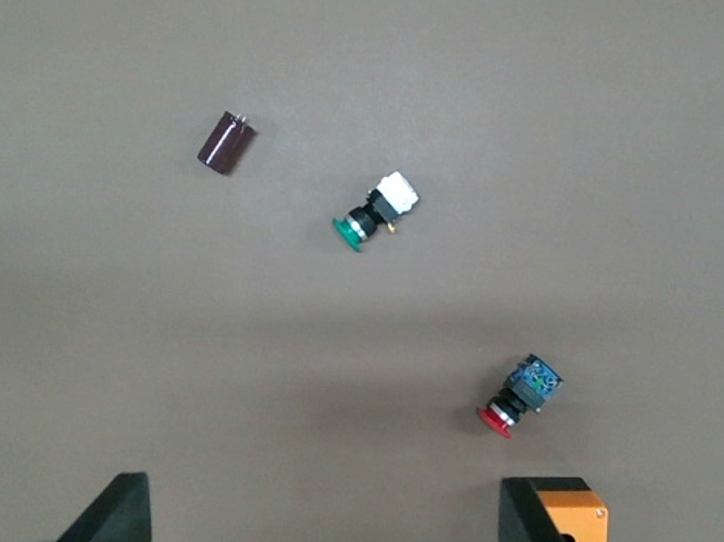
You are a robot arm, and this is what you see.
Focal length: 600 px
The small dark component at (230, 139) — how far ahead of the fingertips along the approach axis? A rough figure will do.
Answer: around 39 centimeters
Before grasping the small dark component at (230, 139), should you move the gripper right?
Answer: no
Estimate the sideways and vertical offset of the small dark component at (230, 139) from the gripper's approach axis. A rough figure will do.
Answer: left by 11 centimeters, then up by 14 centimeters
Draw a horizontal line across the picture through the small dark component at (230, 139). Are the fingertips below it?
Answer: yes
